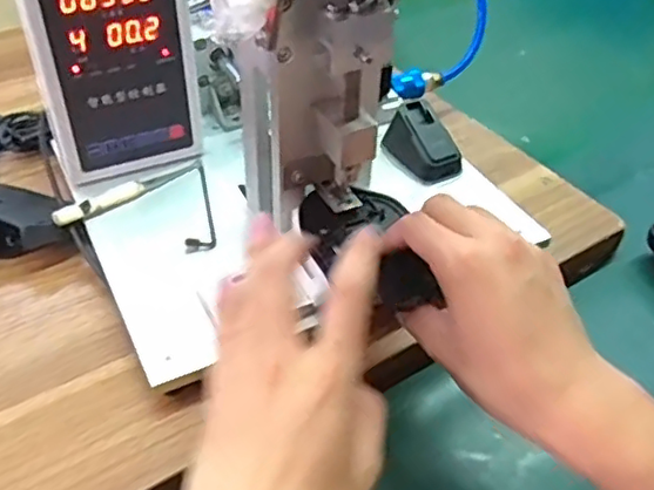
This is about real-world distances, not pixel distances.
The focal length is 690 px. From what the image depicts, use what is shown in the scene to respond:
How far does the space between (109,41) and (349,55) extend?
0.196 meters

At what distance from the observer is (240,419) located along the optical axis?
1.015 ft

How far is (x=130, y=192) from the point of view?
51.8 centimetres

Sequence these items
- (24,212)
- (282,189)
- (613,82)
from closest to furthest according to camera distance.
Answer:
(282,189), (24,212), (613,82)

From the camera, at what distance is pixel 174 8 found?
482 millimetres

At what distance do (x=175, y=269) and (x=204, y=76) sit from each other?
0.200 metres

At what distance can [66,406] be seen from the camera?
415 mm

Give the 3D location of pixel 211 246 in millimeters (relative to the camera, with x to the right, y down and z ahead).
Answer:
(-81, 1, 486)

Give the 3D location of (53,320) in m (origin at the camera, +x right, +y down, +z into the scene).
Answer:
(-0.183, 0.051, 0.462)

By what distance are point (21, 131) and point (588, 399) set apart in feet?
1.613

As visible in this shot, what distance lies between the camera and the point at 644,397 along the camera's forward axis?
339 millimetres

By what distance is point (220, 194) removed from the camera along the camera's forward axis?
0.528 meters

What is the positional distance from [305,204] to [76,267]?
0.567ft

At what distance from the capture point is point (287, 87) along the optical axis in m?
0.401

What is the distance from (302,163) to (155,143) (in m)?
0.153

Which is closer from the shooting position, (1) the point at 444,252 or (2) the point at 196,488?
(2) the point at 196,488

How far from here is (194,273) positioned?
46.6 cm

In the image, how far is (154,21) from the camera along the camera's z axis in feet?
1.576

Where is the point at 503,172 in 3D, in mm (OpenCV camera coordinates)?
(161, -66, 632)

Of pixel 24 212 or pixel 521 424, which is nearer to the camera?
pixel 521 424

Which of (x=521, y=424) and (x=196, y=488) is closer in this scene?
(x=196, y=488)

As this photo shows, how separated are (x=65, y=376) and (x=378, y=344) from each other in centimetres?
19.9

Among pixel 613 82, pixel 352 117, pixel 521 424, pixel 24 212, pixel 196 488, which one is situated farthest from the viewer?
pixel 613 82
